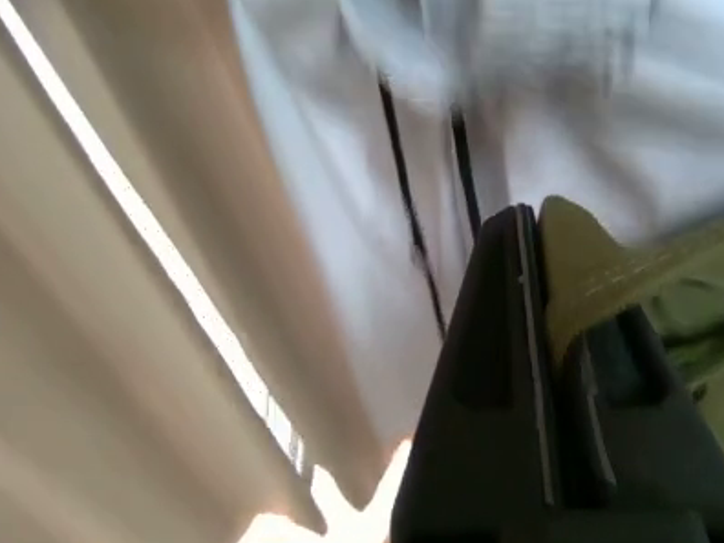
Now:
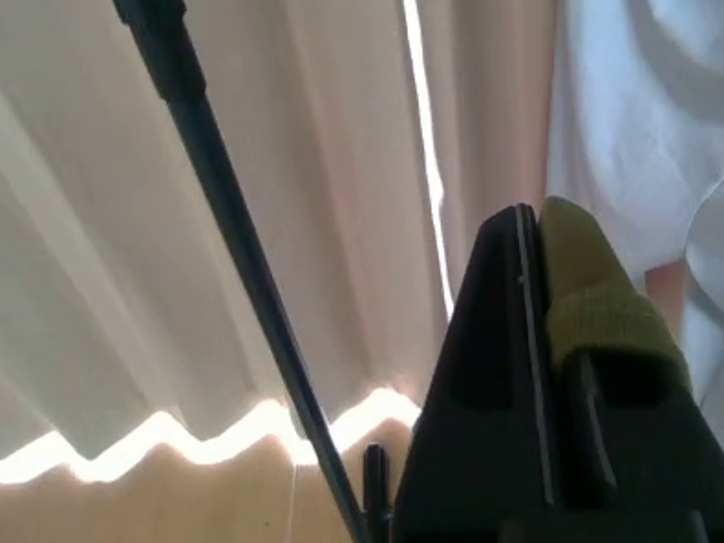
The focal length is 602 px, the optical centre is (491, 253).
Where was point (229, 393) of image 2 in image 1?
out of view
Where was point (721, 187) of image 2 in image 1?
hidden
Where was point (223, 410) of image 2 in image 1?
out of view
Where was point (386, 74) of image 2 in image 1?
[137, 277]
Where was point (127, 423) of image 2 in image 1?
out of view
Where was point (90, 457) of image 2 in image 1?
out of view
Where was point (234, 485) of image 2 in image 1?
out of view
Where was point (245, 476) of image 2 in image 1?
out of view
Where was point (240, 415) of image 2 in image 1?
out of view
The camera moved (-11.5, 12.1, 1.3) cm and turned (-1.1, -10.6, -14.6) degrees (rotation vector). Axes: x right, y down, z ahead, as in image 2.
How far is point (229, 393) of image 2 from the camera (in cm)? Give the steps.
Same point in image 1: out of view, so can't triangulate
Estimated depth: about 92.7 cm
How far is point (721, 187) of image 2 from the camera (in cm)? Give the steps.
Same point in image 1: hidden, so can't triangulate
Estimated depth: about 41.2 cm
